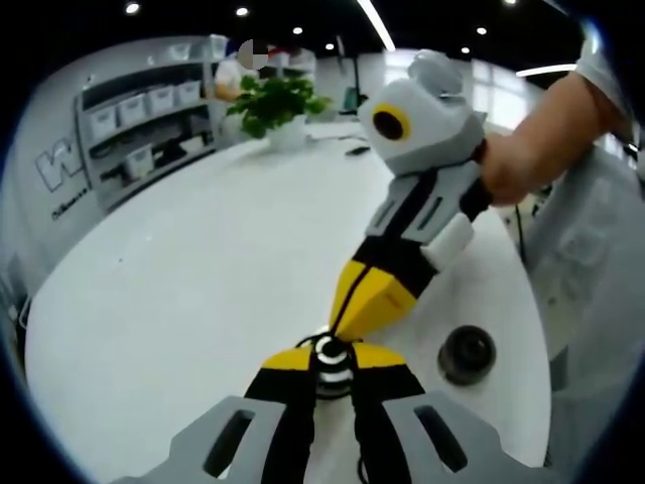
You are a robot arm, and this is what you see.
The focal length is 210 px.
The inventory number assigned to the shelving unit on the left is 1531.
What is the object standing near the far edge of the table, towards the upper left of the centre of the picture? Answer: A leafy green potted plant
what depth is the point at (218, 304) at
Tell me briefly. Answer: That's 17.8cm.
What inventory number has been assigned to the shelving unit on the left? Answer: The shelving unit's inventory number is 1531.
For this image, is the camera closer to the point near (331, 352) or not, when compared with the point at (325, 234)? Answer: Yes.
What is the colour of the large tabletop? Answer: White
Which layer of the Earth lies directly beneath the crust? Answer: The mantle
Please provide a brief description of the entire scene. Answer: A gripper with yellow and black fingers holds a small dark and silvery object above a white table, while a person's hand brings a second, similar device towards it. A dark round object rests on the table to the right, and a leafy plant stands towards the back. Shelves holding pale bins line the wall on the left, and bright lights are visible on a dark ceiling.
